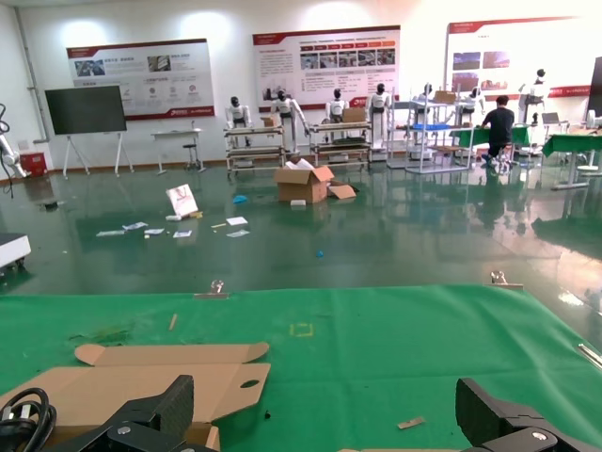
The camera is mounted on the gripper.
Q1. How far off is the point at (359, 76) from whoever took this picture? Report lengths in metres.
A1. Its depth is about 6.72 meters.

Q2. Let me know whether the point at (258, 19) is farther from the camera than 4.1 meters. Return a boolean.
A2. true

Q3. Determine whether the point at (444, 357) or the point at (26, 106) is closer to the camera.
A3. The point at (444, 357) is closer.

